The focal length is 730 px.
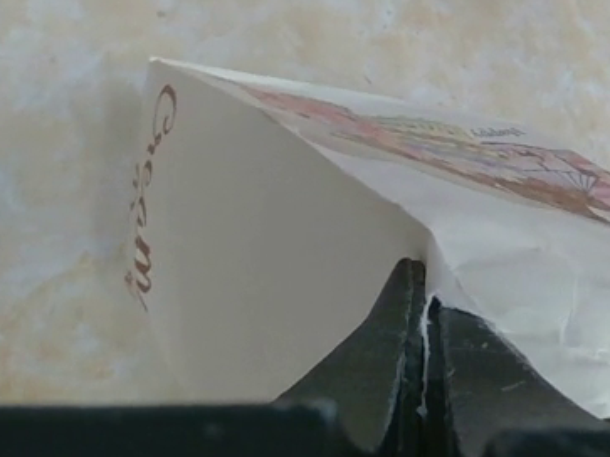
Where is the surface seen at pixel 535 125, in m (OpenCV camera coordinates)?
(0.170, -0.076, 0.514)

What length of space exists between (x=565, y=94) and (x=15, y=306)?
400mm

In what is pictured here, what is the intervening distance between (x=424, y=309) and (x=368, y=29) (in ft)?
1.232

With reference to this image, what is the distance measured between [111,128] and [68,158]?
0.026 meters

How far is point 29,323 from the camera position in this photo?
1.130 ft

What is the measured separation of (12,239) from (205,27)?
153 millimetres

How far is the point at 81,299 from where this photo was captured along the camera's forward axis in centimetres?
35.6

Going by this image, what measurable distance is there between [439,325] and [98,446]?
8.0 cm

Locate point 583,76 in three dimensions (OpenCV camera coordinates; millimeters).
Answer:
(223, -122, 551)

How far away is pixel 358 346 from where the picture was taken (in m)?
0.100

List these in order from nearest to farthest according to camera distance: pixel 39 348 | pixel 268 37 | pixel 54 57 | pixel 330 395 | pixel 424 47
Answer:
pixel 330 395 < pixel 39 348 < pixel 54 57 < pixel 268 37 < pixel 424 47

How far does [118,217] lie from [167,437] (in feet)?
1.136

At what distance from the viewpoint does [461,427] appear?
0.231ft

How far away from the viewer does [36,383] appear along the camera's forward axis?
0.340m

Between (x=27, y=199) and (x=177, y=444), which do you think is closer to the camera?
(x=177, y=444)

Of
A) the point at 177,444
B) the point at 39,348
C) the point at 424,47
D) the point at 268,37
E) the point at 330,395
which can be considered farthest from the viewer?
the point at 424,47

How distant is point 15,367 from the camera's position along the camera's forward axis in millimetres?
339

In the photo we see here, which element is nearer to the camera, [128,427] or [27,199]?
[128,427]

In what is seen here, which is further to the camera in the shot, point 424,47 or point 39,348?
point 424,47

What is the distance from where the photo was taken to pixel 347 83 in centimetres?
44.8

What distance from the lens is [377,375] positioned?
9.0cm

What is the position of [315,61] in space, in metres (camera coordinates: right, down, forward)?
(0.007, -0.102, 0.442)

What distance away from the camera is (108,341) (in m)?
0.357
